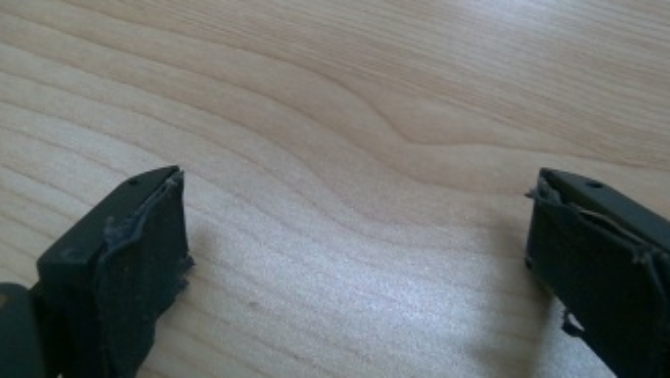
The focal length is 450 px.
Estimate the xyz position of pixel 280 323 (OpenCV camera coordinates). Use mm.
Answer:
(-12, 30, 101)

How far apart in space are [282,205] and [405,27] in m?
0.07

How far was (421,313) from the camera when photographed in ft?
0.34

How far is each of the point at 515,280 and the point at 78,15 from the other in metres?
0.15

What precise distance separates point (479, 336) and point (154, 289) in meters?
0.07

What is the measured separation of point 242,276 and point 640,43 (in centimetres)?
13.9

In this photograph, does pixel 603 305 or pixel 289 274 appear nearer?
pixel 603 305

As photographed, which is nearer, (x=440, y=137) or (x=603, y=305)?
(x=603, y=305)

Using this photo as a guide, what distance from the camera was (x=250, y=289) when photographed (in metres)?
0.10

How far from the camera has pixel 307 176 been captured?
4.57 inches

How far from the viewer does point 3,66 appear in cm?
12.7

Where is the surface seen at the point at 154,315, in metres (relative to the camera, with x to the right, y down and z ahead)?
(-0.031, 0.022, 0.076)

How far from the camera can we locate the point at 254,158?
118 millimetres

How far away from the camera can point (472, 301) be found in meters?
0.10

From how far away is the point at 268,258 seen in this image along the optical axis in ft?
0.35

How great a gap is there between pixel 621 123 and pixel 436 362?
3.41 inches

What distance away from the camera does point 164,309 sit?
0.271ft

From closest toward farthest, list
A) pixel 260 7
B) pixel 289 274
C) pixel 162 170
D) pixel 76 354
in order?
pixel 76 354 < pixel 162 170 < pixel 289 274 < pixel 260 7

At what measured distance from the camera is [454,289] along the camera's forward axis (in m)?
0.11

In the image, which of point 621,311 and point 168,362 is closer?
point 621,311

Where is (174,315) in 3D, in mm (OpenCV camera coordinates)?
(-36, 29, 100)

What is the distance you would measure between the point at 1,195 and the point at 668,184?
0.571 feet

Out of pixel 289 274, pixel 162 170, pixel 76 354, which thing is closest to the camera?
pixel 76 354
